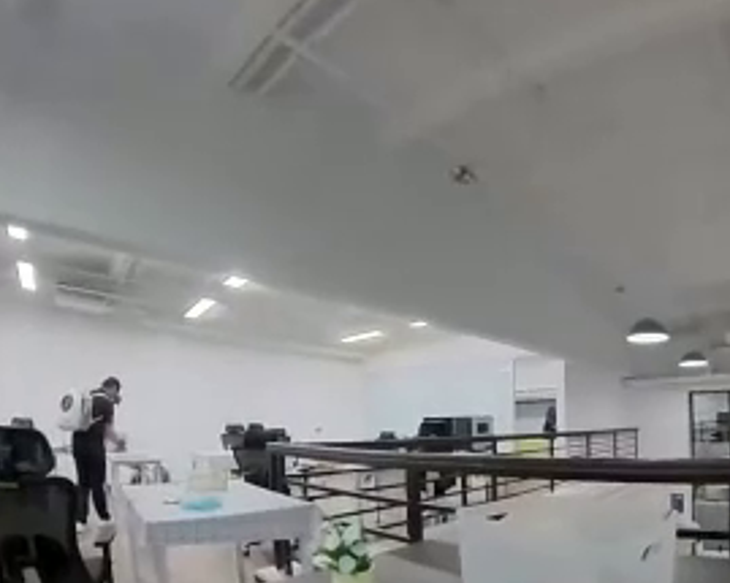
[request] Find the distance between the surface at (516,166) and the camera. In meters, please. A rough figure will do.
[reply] 3.25 m
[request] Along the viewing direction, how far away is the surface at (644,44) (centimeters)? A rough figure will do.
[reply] 204 cm
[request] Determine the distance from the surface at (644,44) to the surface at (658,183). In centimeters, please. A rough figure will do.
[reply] 136 cm
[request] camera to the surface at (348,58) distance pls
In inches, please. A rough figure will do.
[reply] 104 in
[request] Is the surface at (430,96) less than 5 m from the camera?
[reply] yes
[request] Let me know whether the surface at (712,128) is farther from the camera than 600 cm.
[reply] no
